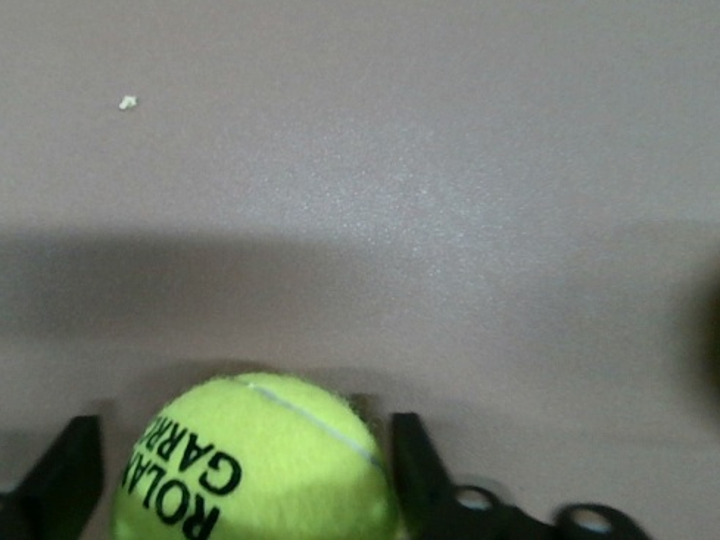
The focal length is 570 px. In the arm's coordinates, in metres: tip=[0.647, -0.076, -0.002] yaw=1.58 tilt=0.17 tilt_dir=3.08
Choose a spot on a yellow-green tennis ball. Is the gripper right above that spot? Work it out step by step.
Yellow-green tennis ball: at (252, 484)
Where the gripper would land: (247, 436)
Gap right in the picture ≈ 0.004 m
Gap up in the picture ≈ 0.008 m (as if seen from straight overhead; perspective puts the point's pixel below the landing spot)
Picture right, in the arm's axes = (cos(yaw), sin(yaw)) = (cos(1.58), sin(1.58)) = (-0.009, 1.000)
Picture up, in the arm's axes = (-sin(yaw), cos(yaw)) = (-1.000, -0.009)
Move = gap right * picture right + gap up * picture up = 0.004 * (-0.009, 1.000) + 0.008 * (-1.000, -0.009) = (-0.008, 0.004) m
Goal = tip + move = (0.647, -0.076) + (-0.008, 0.004) = (0.639, -0.072) m
Length of the move = sqrt((-0.008)^2 + 0.004^2) = 0.009 m
Lined up (within 0.02 m)? 0.009 < 0.02, so yes
